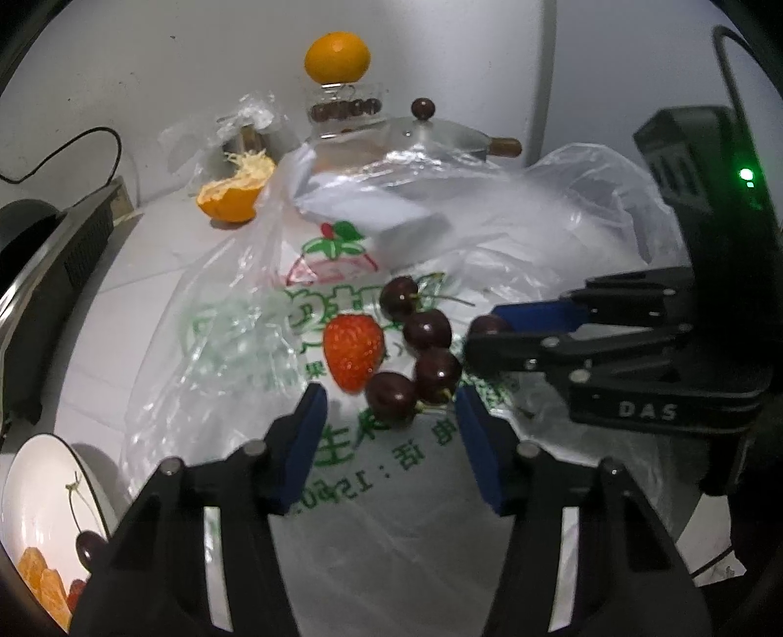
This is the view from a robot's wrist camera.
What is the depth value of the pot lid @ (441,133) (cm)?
about 32.5 cm
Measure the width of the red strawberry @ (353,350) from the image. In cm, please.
about 3.2 cm
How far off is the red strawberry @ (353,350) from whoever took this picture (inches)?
about 5.8 in
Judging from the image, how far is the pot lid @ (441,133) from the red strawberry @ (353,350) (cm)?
about 31.8 cm
